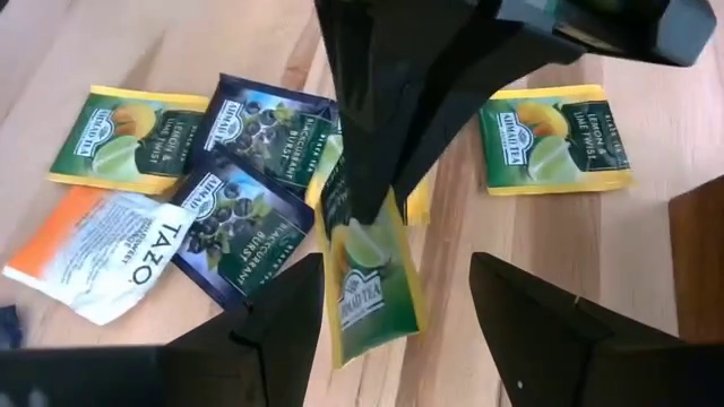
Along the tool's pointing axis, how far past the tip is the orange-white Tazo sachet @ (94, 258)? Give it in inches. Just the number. 2.6
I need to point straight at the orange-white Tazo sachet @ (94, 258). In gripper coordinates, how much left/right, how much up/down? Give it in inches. left: 5.8, down: 1.3
